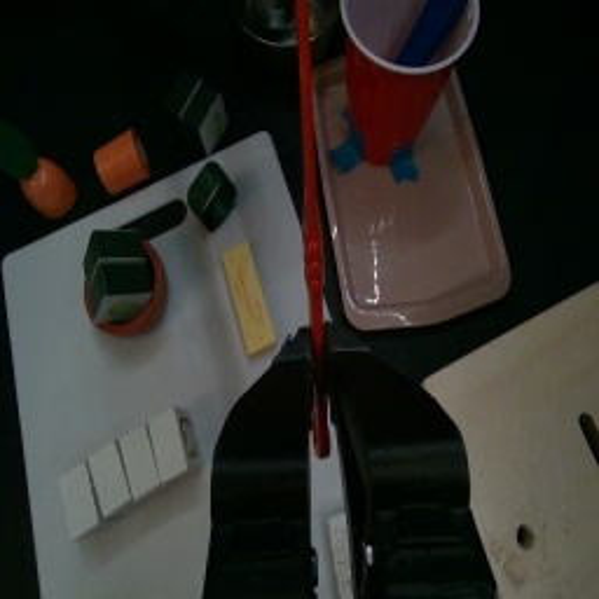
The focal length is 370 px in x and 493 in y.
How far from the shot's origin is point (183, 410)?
0.29 meters

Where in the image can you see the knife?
[310,169]

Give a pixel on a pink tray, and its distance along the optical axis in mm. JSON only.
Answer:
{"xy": [431, 223], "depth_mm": 338}

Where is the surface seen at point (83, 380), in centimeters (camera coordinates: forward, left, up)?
(31.9, 19.1, -5.4)

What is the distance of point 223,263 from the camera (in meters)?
0.33

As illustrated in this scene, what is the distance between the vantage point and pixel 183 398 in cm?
31.0

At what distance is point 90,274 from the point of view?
292mm

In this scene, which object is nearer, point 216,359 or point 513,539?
point 513,539

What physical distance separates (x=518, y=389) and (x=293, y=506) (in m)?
0.18

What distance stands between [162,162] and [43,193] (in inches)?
4.36

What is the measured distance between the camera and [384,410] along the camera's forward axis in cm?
8.2

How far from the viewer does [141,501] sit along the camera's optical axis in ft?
0.91

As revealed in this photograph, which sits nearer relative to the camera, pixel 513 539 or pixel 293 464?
pixel 293 464

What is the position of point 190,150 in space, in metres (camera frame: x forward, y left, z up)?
(0.375, 0.113, 0.113)

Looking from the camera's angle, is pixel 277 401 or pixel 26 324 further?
pixel 26 324

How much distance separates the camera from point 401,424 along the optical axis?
0.255 ft

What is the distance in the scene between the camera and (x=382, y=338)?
31.5 centimetres

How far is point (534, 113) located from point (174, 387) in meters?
0.40

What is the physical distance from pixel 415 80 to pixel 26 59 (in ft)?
1.44
